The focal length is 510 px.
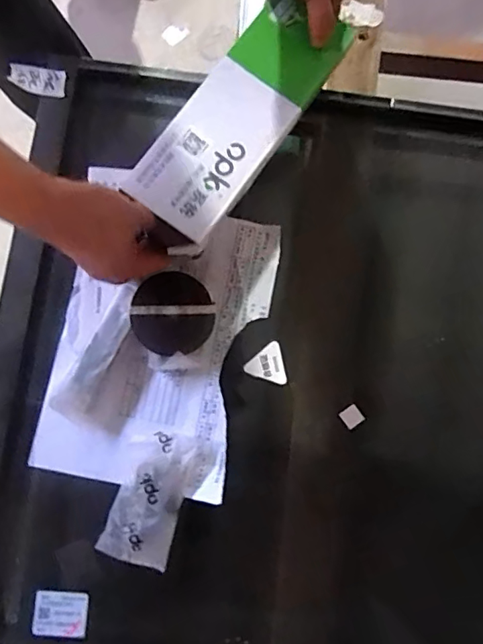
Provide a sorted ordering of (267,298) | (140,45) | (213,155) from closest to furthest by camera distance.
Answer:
(213,155), (267,298), (140,45)

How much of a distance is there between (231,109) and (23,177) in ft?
0.73

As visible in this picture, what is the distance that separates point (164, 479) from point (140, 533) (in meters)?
0.06

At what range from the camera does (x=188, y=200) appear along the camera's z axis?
1.569 ft

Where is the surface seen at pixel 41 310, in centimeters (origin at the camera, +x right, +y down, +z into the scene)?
(-21.5, -1.2, 55.0)

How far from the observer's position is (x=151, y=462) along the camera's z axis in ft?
1.66

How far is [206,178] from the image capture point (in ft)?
1.59

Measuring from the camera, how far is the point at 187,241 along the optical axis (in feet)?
1.56

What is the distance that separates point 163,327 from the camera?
51.1 centimetres

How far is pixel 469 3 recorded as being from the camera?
1098mm

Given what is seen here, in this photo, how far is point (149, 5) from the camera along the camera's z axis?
3.480 ft

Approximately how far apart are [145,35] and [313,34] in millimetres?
673

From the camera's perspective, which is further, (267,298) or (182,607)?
(182,607)

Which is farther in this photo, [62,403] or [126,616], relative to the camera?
[126,616]

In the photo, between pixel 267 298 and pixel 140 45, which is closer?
pixel 267 298

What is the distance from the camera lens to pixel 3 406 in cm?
52.2

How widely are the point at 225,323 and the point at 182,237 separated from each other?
11.1 centimetres

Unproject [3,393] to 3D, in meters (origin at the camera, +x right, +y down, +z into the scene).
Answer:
(-0.243, 0.073, 0.523)

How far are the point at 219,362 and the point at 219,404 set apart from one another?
0.04 metres

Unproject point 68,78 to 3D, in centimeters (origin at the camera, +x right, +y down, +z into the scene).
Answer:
(-19.3, -27.1, 56.8)

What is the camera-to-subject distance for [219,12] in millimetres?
1035

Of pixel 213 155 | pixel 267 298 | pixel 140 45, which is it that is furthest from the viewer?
pixel 140 45

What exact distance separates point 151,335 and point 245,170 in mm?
185
